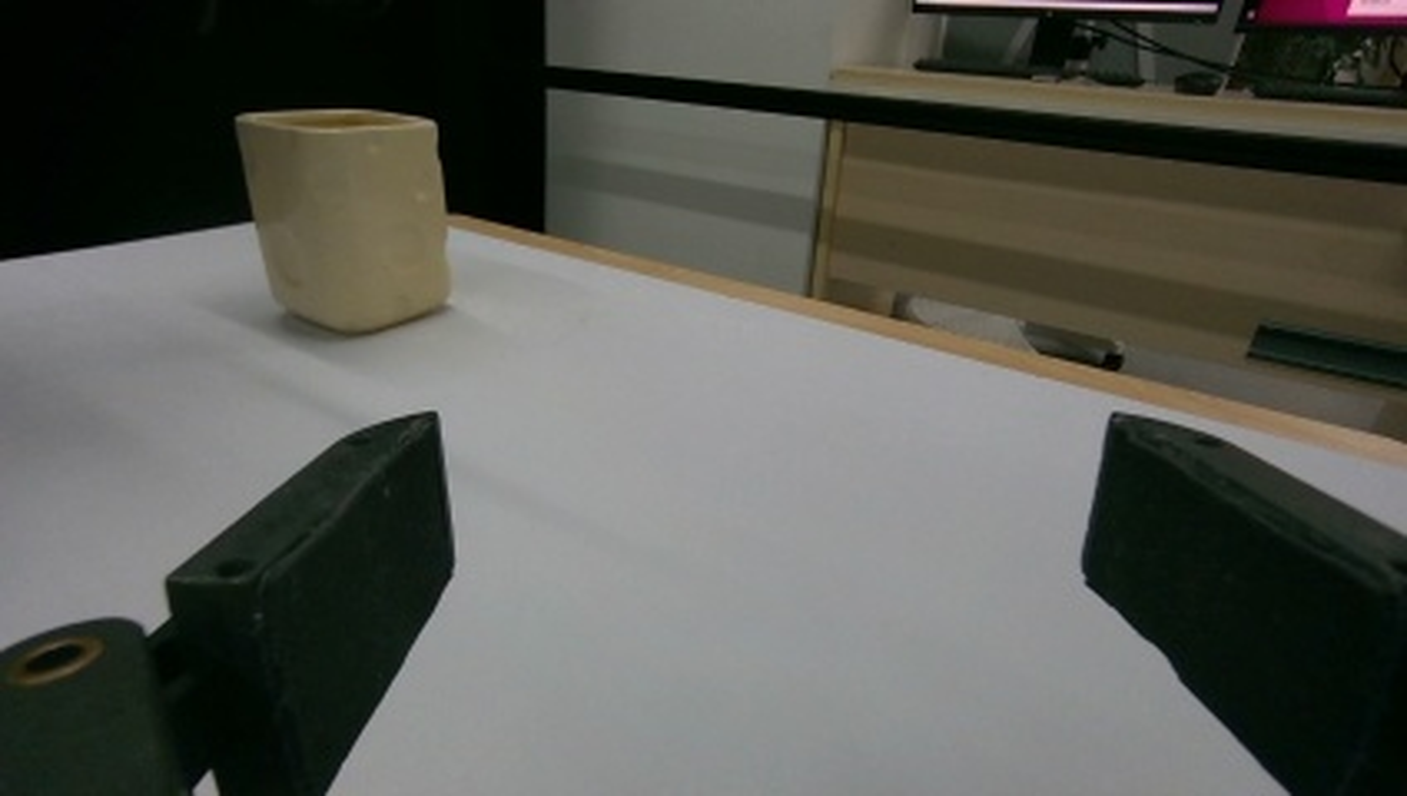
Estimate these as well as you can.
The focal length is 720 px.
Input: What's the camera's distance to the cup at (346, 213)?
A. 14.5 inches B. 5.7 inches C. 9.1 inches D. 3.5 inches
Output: A
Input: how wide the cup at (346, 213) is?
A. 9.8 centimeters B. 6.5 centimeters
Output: A
